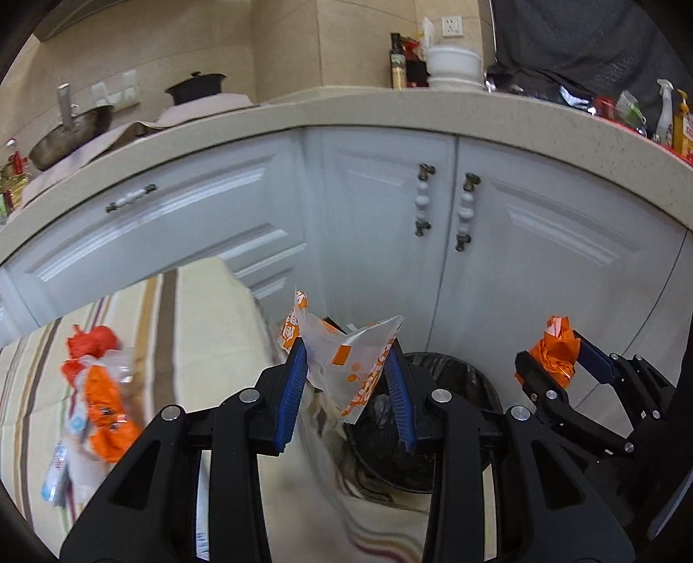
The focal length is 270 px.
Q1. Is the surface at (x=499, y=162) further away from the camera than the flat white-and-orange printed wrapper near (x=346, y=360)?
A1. yep

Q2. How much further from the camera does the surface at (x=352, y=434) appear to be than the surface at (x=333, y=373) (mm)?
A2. 262 millimeters

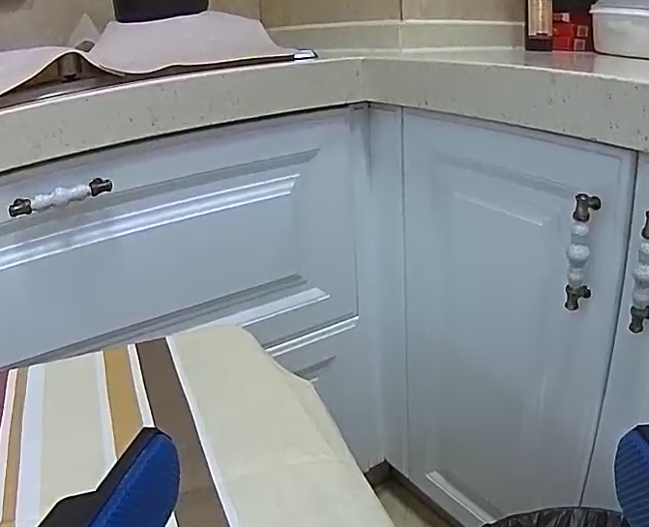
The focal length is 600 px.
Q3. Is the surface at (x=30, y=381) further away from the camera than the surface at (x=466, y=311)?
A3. nope

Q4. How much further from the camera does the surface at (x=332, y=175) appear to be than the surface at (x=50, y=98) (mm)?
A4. 234 millimeters

